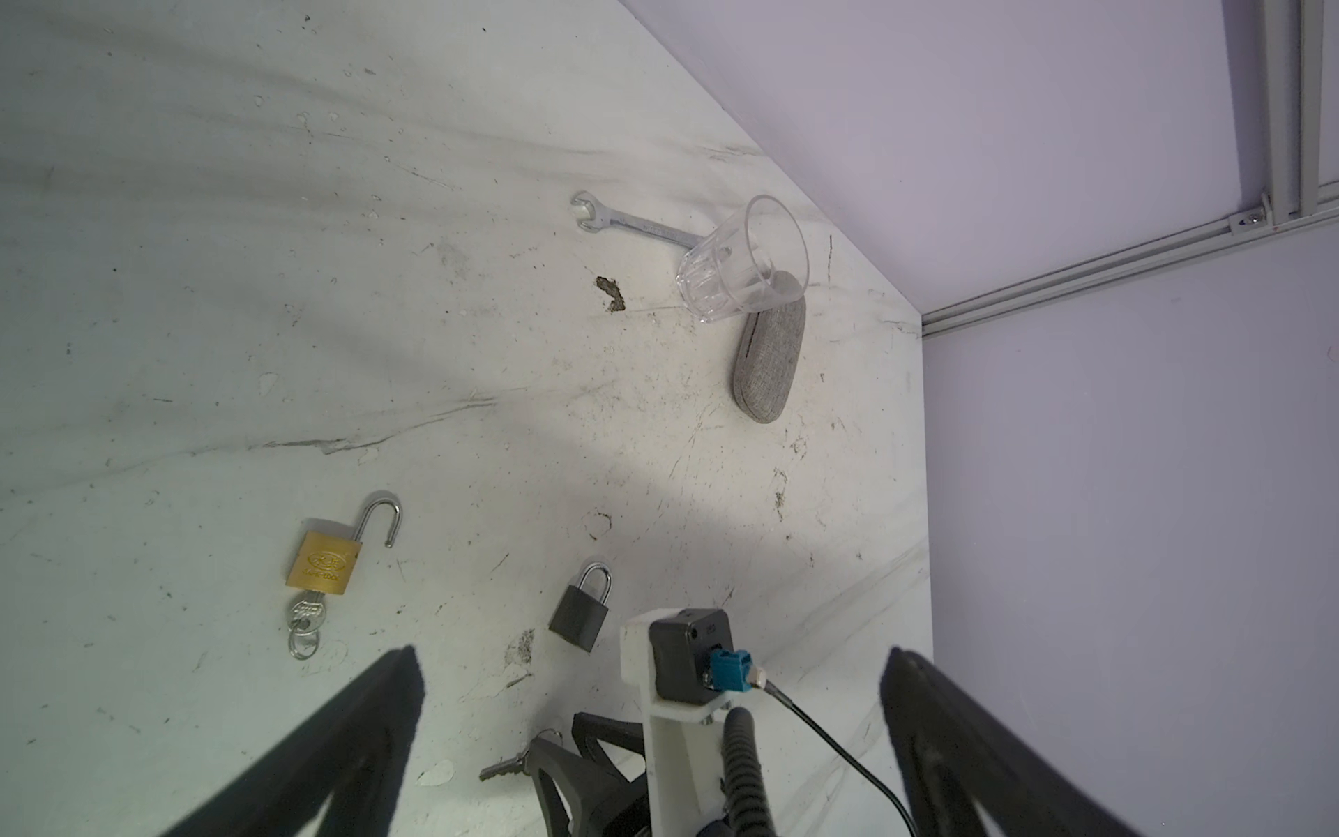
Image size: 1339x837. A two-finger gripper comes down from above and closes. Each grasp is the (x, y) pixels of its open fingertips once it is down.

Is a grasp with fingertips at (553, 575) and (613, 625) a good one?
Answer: Yes

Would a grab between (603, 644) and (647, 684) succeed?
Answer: No

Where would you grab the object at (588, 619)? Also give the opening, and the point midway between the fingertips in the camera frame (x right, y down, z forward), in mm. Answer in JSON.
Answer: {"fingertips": [[553, 581], [612, 619]], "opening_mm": 53, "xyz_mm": [-50, 119, 317]}

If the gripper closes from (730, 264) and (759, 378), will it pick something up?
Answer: No

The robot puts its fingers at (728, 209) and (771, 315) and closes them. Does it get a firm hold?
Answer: Yes

